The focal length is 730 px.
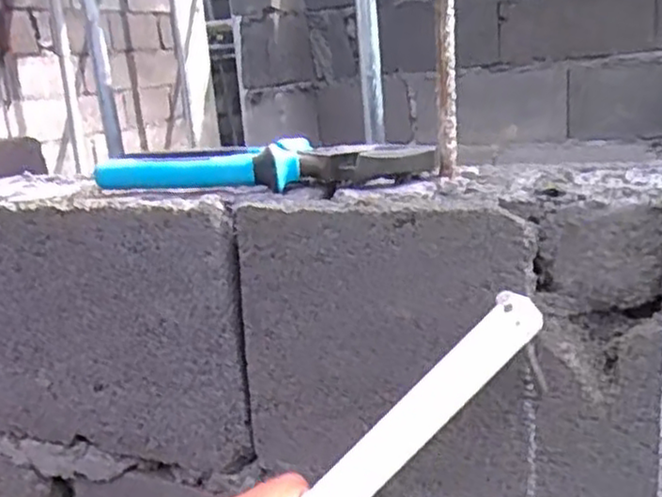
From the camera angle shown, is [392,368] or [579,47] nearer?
[392,368]

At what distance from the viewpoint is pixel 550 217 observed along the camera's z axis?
385 mm

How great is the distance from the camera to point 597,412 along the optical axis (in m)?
0.380

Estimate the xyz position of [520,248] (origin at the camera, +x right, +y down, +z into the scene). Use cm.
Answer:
(9.6, 0.0, 37.3)

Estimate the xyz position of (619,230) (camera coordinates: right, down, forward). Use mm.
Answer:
(145, -9, 374)

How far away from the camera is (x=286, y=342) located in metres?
0.446

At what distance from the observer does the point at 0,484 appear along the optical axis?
60.6 cm

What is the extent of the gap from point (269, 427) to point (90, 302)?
0.157 m

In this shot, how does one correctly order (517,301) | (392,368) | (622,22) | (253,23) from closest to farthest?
(517,301) → (392,368) → (622,22) → (253,23)

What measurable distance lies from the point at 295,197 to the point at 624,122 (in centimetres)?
162.0

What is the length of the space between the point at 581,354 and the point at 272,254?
0.590 ft

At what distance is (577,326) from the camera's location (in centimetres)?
39.3

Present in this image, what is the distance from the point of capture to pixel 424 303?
0.402 meters

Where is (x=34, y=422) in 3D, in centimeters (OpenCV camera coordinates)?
(-23.4, 13.7, 56.4)

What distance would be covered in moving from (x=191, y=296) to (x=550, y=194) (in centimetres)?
22.8

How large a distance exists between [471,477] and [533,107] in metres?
1.678

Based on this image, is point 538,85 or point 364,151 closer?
point 364,151

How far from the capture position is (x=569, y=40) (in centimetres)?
188.5

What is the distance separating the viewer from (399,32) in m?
2.116

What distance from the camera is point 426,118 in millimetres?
2165

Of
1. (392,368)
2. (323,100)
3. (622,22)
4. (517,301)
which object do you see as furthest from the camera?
(323,100)

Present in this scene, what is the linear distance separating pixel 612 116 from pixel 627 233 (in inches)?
64.37

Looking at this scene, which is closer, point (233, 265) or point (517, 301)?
point (517, 301)
